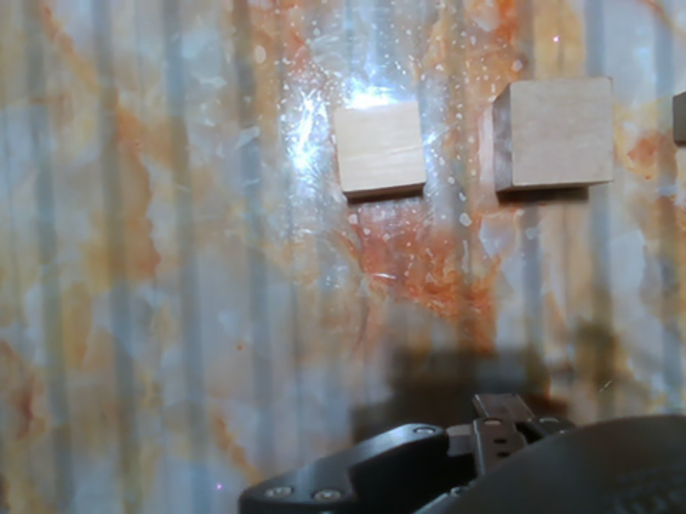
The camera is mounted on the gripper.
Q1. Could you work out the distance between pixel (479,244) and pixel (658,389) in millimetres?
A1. 154 mm

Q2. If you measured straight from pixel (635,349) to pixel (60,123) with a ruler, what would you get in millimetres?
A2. 404 mm

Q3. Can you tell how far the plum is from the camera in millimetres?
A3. No plum in view, so I can't say.

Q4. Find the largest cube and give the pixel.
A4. (550,134)

